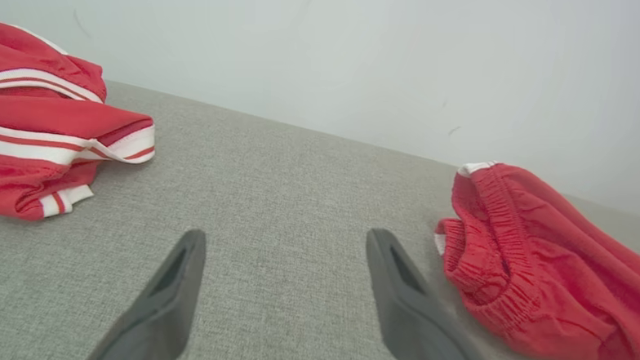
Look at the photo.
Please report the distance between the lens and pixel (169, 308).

7.7 cm

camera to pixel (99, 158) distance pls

25.5 cm

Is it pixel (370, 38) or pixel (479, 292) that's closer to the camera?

pixel (479, 292)

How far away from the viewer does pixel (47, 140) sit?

22.0 cm

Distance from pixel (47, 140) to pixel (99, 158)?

3.8 cm

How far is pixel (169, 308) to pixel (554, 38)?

67.9 cm

